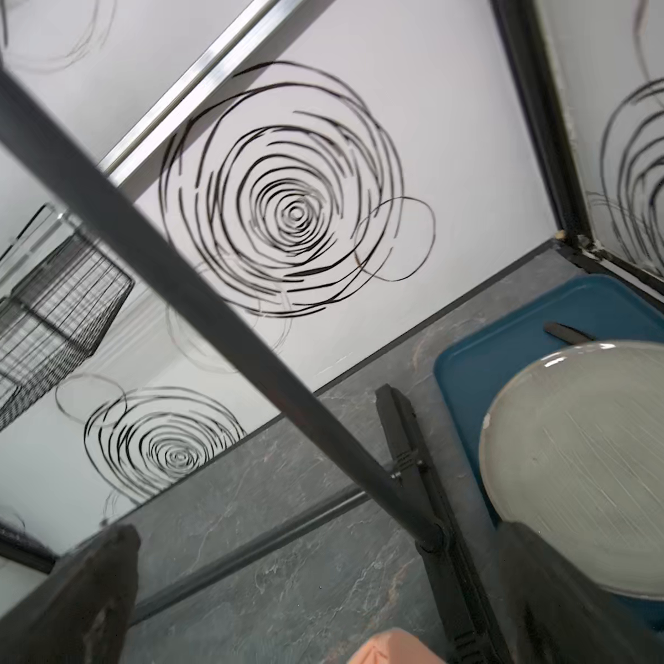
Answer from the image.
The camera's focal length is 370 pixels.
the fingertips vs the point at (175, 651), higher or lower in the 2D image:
Higher
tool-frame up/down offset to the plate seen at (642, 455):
Down by 128mm
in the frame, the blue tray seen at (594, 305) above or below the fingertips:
Above
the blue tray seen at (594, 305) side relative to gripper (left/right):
Right
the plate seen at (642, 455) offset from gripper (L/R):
Right by 257mm
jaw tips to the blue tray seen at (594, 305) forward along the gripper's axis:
321mm
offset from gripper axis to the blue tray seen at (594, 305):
Right by 303mm; down by 73mm
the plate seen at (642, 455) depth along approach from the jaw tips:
164mm
